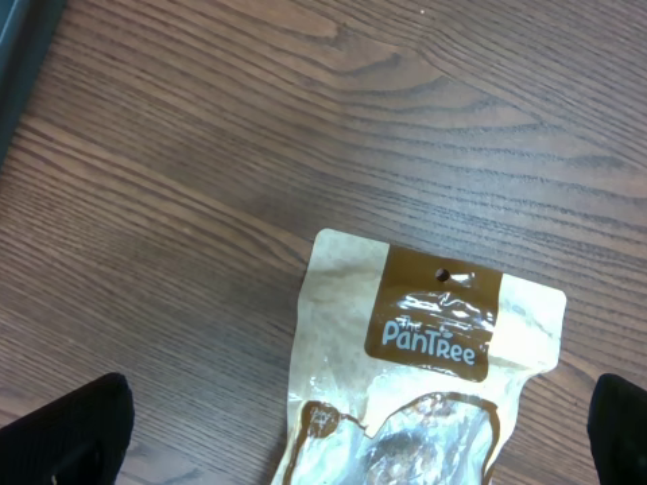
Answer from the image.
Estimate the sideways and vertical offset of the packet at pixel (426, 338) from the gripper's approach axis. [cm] right 4.1 cm, down 8.3 cm
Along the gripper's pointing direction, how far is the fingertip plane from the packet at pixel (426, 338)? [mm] around 125 mm
